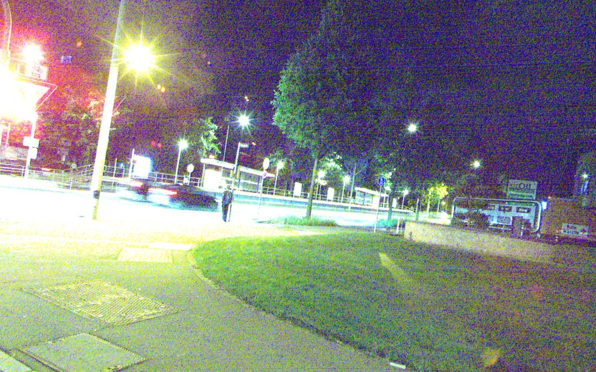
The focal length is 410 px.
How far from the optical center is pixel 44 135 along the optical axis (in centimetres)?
4923

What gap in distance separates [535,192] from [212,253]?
60.9 m

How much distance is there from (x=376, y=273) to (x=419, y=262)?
0.87 meters

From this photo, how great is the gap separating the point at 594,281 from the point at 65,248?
906 centimetres

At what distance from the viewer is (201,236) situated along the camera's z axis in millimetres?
11749

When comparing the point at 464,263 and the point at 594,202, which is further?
the point at 594,202

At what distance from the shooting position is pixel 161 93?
75.1 m

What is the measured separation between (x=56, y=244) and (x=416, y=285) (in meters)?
6.89

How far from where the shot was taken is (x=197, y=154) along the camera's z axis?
55672mm

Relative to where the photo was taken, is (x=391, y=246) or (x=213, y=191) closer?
(x=391, y=246)

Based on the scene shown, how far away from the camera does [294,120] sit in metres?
25.0

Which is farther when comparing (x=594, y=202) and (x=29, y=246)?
(x=594, y=202)

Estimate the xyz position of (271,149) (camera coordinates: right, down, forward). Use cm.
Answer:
(-467, -636, 7326)

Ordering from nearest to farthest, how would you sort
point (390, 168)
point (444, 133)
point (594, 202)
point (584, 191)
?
point (390, 168) → point (444, 133) → point (594, 202) → point (584, 191)

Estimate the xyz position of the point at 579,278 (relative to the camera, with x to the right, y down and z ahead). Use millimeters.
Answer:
(4367, 1384, 6259)

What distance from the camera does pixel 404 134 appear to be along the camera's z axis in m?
33.6

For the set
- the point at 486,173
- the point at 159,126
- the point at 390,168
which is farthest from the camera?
the point at 159,126

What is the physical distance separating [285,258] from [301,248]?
911 millimetres

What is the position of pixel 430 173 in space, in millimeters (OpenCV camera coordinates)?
(11631, -1023, 35917)

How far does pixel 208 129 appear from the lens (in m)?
56.3

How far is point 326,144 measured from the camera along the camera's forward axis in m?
23.6

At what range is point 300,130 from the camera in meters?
25.5

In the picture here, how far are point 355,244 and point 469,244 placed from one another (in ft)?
7.02
